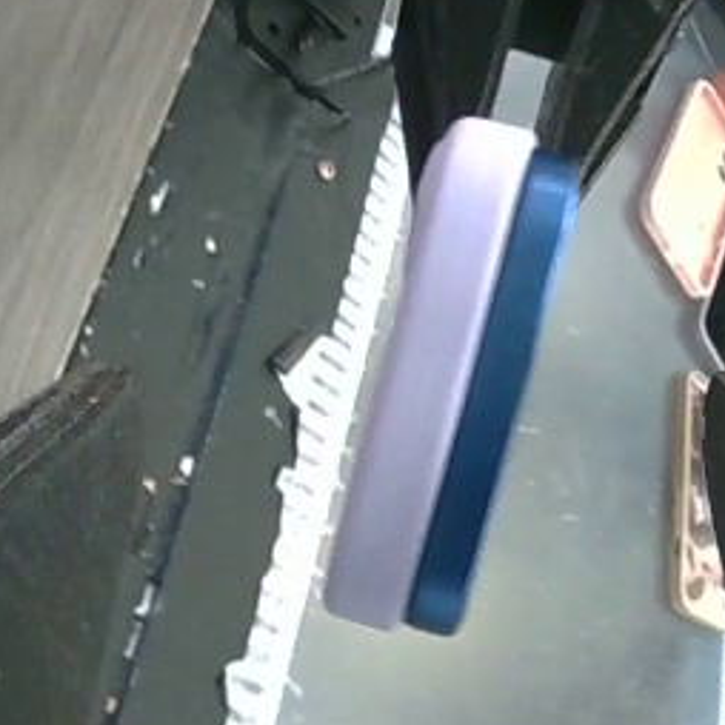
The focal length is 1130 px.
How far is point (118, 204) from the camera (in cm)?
41.0
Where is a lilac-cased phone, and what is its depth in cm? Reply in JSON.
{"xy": [472, 189], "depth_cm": 15.2}
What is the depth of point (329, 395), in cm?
46.9
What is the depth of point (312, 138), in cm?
49.4
